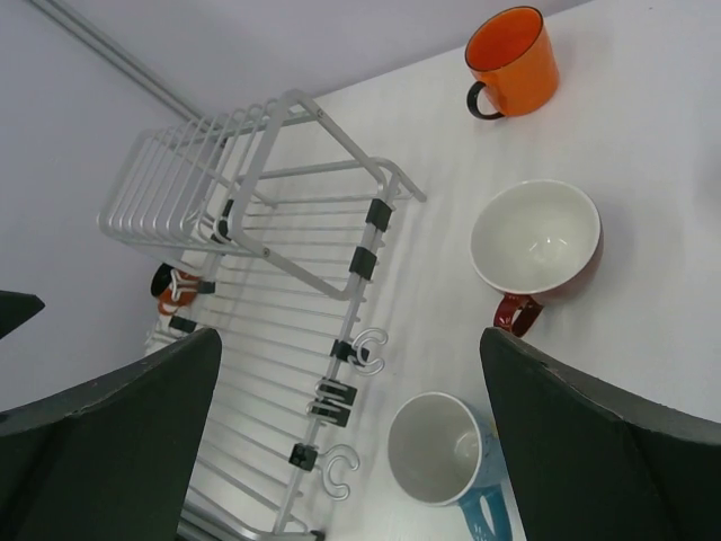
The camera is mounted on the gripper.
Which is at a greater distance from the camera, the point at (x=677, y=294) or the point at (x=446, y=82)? point at (x=446, y=82)
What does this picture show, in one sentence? A robot gripper's dark fingers are above a white surface with several mugs and a white wire rack with hooks.
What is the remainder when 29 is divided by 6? The remainder is 5
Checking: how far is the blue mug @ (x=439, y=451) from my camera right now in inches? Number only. 15.3
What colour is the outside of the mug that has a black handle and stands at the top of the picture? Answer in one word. Orange
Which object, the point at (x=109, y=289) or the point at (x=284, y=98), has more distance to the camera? point at (x=109, y=289)
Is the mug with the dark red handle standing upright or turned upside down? Standing upright
